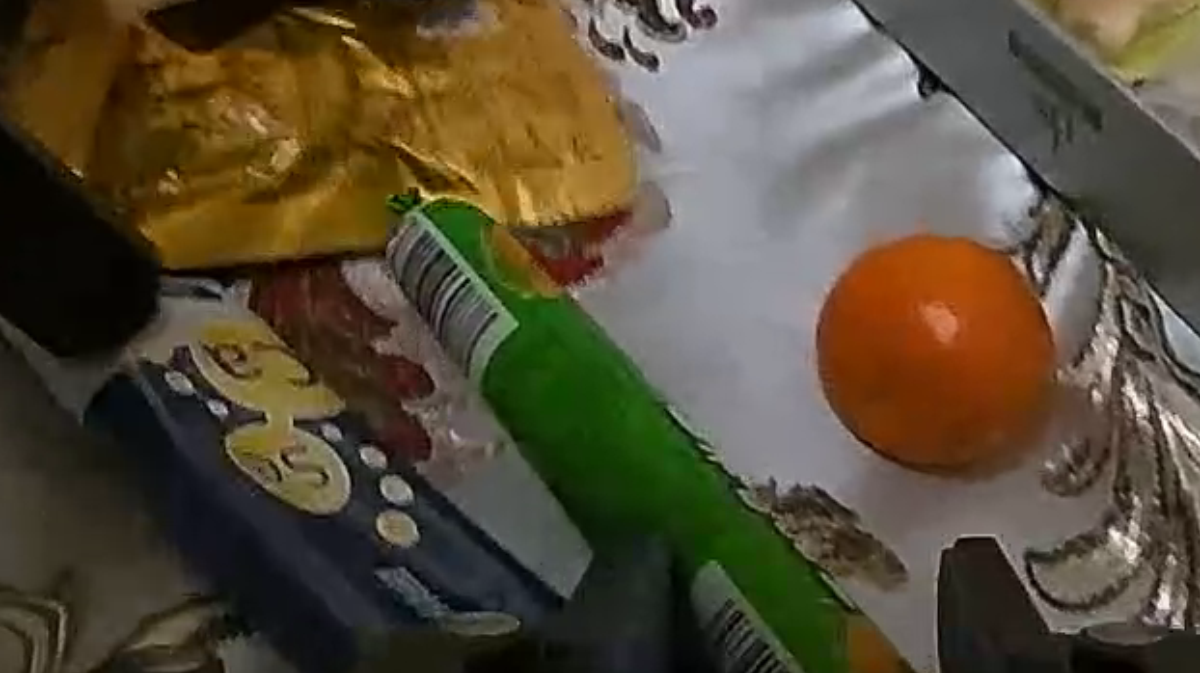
**If a vertical line swept across the image from right to left, which would it hit last: the gold packet located at (x=267, y=147) or the orange located at (x=932, y=330)? Format: JSON**
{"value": "the gold packet"}

**Treated as a south-up map, would the orange located at (x=932, y=330) lie to the south of the gold packet located at (x=267, y=147)? Format: JSON**
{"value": "no"}

**In Hebrew reading order, which of the orange located at (x=932, y=330) or the gold packet located at (x=267, y=147) would be read last? Format: JSON**
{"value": "the gold packet"}

